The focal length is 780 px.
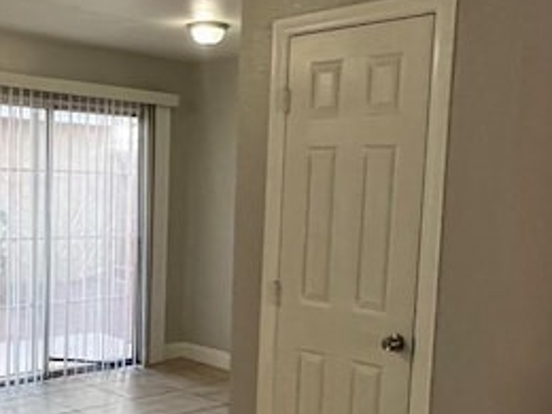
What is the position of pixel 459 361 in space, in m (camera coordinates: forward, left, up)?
(2.73, -0.61, -0.53)

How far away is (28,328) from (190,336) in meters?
1.59

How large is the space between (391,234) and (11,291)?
328 cm

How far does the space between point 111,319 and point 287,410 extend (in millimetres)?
3157

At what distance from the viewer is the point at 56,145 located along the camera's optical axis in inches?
218

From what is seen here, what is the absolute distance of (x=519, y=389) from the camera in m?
2.82

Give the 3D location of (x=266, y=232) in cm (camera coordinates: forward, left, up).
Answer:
(322, 5, -11)

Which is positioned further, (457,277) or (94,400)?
(94,400)

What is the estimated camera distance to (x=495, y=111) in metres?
2.66

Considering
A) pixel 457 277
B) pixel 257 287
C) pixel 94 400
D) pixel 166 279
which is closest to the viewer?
pixel 457 277

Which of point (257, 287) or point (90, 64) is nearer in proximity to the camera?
point (257, 287)

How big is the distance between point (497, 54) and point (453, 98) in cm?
19

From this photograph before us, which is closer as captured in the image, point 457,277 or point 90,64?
point 457,277

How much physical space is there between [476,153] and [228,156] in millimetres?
3719

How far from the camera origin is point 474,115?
2.71m

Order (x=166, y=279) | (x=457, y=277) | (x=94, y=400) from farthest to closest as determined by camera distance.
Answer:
(x=166, y=279) → (x=94, y=400) → (x=457, y=277)

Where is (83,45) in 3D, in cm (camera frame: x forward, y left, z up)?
(567, 141, 118)

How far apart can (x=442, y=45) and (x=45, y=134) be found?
3.47m

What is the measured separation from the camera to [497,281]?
8.76 ft

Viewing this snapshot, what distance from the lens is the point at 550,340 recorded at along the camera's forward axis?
300 centimetres

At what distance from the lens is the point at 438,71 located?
2775 millimetres

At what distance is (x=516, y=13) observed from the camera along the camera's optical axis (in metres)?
2.65

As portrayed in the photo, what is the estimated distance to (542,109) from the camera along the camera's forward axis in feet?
9.14
